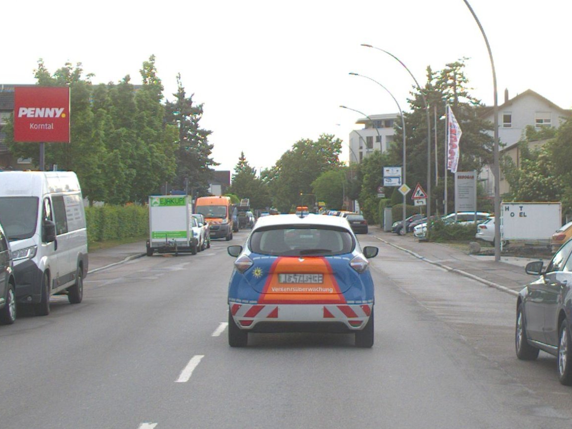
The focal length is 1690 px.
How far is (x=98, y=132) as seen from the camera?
226 feet

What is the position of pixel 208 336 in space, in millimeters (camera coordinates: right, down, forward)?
(-979, 1530, 21410)

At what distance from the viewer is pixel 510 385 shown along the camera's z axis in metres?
15.2

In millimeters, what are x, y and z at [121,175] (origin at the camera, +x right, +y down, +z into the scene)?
(-7397, -1723, 76233)

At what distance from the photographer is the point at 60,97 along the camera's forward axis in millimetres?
62133

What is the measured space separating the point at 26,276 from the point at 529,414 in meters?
14.1

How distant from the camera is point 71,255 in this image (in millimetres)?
29035

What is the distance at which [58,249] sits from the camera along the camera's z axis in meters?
27.9

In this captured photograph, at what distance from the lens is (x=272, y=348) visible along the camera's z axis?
1912cm

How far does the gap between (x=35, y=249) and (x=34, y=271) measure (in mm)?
414

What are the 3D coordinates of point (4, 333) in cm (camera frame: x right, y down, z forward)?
(-386, 162, 2325)

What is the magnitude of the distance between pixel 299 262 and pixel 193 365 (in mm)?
1657

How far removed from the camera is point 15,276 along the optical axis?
2475cm

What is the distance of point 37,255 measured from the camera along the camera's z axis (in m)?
27.6

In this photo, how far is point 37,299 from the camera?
27.3 m
